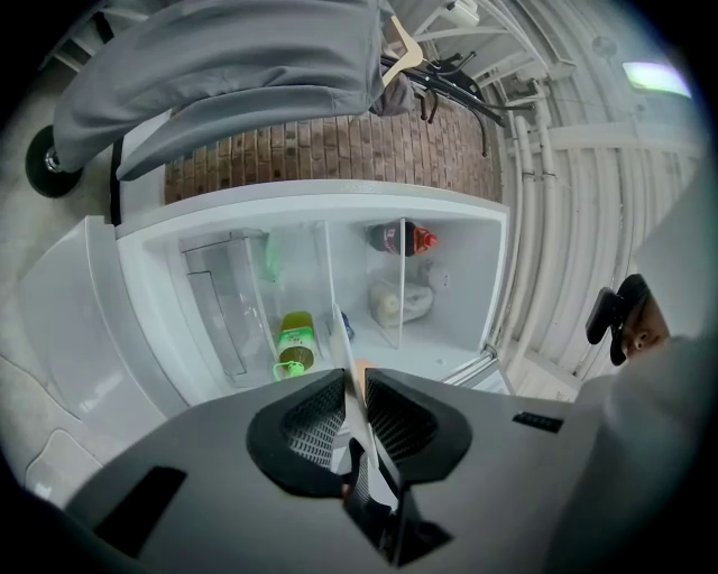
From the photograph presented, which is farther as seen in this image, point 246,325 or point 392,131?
point 392,131

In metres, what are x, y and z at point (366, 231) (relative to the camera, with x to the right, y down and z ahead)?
(0.041, -0.217, 0.667)

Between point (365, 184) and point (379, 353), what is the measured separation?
1.565 ft

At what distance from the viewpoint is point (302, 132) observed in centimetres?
59.8

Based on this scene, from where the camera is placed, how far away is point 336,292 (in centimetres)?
70.5

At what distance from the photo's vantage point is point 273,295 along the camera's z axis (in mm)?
583

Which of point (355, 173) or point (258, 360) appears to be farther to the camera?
point (355, 173)

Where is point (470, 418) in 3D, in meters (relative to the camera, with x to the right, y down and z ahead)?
(0.041, 0.048, 0.044)

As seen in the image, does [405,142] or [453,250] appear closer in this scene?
[453,250]

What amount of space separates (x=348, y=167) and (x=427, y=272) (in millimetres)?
605

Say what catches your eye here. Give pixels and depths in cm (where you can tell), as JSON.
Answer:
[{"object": "plate", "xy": [350, 394]}, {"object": "dark red-capped bottle", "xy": [401, 238], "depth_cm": 43.4}, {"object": "egg", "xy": [364, 366]}]

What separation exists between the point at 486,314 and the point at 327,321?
1.896 ft

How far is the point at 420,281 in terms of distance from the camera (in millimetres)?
669

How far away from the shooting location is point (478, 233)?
0.410m

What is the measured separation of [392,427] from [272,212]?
0.251m

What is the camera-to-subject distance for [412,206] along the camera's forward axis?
258 mm

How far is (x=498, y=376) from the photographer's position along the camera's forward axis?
0.374 meters

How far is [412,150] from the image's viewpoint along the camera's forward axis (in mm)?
758
